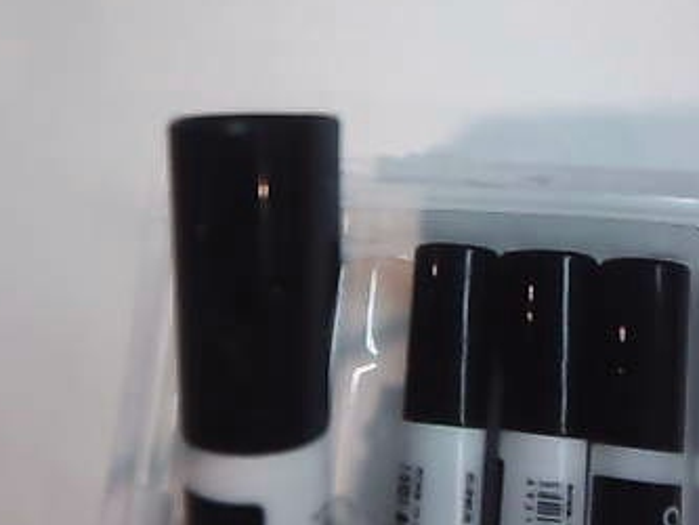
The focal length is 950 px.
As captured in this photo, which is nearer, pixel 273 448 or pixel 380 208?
pixel 273 448

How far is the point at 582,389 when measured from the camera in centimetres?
16.1

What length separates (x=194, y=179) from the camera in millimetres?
85

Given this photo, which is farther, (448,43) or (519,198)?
(448,43)

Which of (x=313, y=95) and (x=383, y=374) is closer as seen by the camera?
(x=383, y=374)

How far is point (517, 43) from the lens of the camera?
0.19m

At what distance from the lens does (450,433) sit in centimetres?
16.4

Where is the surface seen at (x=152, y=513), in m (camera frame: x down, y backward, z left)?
(0.048, -0.190, 0.038)

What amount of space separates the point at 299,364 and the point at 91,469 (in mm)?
121

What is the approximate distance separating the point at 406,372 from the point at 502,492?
0.03 m

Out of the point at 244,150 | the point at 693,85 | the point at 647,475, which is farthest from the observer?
the point at 693,85

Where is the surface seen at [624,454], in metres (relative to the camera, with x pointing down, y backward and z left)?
(0.031, -0.158, -0.044)

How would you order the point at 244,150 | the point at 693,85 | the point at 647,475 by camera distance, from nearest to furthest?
the point at 244,150
the point at 647,475
the point at 693,85

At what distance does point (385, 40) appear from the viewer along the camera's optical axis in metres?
0.20

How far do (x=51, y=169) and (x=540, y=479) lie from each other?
121 mm

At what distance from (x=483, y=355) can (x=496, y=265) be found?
1.6 cm

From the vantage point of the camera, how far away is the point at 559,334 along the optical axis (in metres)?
0.16

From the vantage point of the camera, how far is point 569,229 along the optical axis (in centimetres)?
16.7

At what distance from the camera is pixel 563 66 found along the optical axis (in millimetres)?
186

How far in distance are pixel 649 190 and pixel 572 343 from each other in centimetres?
3.3

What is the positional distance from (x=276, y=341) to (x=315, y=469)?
14 mm

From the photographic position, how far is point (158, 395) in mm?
194

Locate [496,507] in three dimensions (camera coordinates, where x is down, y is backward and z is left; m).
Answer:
(0.040, -0.163, -0.024)
